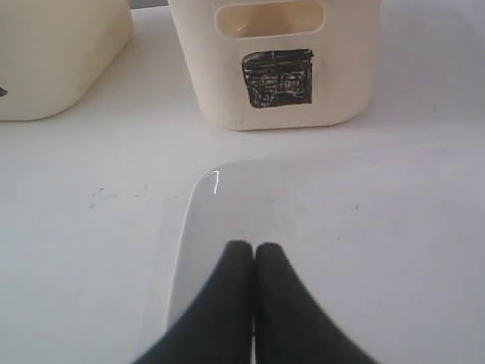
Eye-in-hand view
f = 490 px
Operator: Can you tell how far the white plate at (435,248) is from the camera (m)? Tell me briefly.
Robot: The depth of the white plate is 0.319 m.
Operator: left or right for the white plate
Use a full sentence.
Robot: With respect to the fingers, the white plate is located on the right.
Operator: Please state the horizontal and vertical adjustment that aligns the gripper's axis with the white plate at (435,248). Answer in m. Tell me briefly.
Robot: You'd move 0.120 m right and 0.104 m down.
